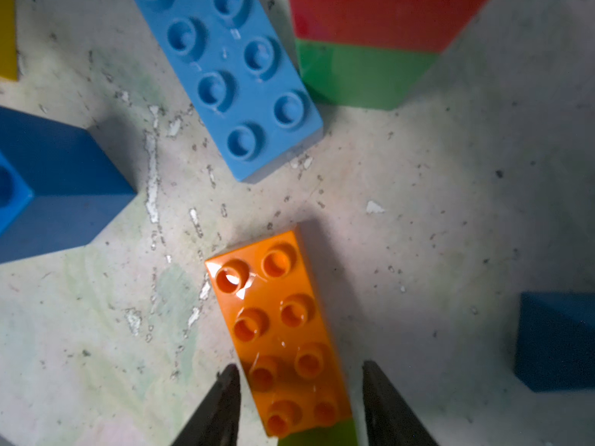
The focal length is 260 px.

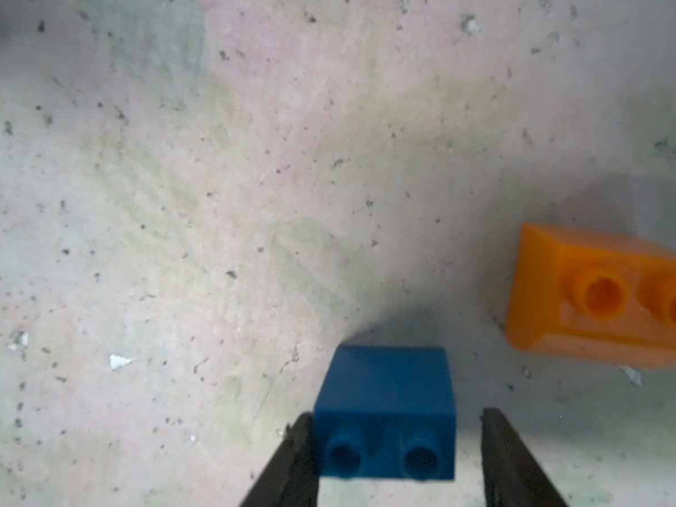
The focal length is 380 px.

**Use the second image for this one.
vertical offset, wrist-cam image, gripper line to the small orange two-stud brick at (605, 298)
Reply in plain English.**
1.5 inches up.

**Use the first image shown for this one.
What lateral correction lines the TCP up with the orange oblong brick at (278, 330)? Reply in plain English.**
Close to 0.2 inches left.

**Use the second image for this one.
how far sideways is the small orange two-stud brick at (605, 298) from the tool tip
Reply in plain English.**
Around 1.7 inches right.

